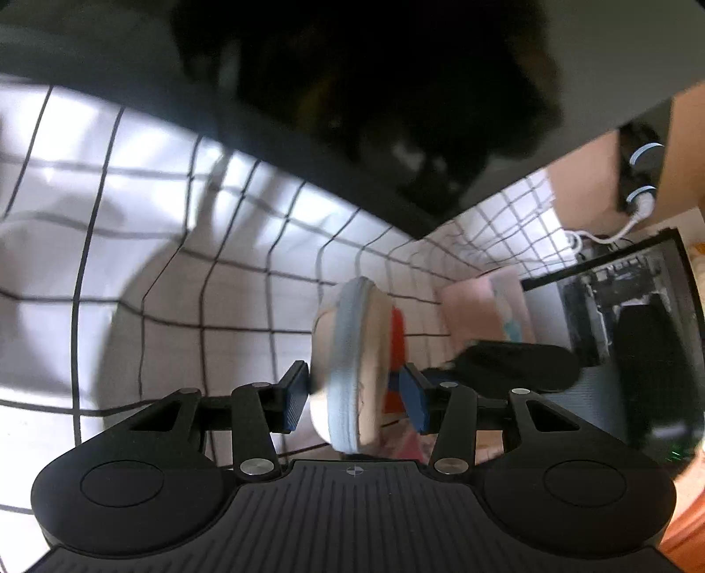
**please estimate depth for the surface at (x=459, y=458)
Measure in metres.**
0.062 metres

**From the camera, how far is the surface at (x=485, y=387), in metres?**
0.187 metres

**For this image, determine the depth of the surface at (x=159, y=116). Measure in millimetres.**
77 millimetres

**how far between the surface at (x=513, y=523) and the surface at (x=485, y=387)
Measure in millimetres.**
157 millimetres

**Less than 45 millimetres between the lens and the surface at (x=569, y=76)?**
no

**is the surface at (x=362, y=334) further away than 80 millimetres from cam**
yes

